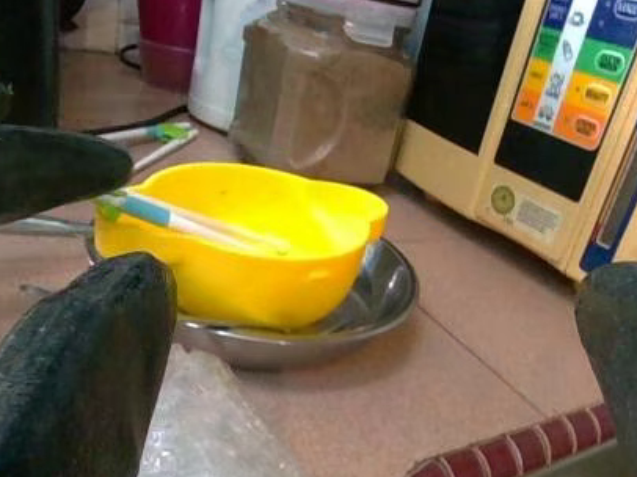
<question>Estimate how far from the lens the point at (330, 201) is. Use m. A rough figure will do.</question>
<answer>Around 0.34 m.</answer>
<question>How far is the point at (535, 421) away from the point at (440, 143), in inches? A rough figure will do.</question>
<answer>Roughly 10 in in a straight line.</answer>
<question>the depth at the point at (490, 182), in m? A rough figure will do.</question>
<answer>Looks like 0.43 m.</answer>
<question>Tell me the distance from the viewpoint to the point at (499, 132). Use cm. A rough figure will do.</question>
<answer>About 42 cm from the camera.</answer>
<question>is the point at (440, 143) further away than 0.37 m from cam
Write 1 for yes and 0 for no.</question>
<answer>1</answer>
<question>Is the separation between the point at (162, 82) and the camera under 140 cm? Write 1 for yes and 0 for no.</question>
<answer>1</answer>
